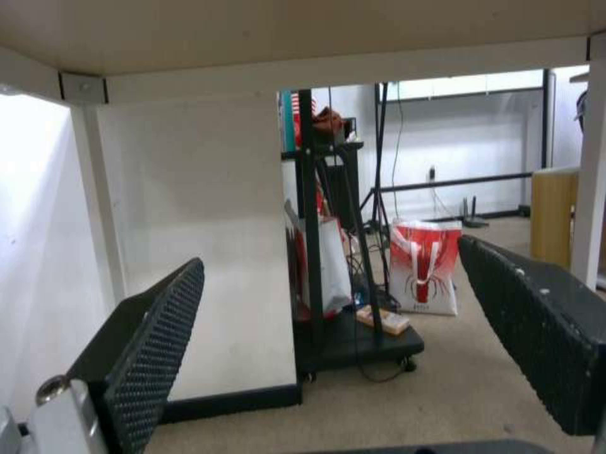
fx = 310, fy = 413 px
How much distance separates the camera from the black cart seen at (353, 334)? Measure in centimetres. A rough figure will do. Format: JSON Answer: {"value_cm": 108}
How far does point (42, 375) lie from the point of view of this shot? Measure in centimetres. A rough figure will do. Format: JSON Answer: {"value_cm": 86}
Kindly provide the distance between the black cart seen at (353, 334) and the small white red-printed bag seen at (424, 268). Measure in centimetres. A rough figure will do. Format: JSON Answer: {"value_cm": 44}
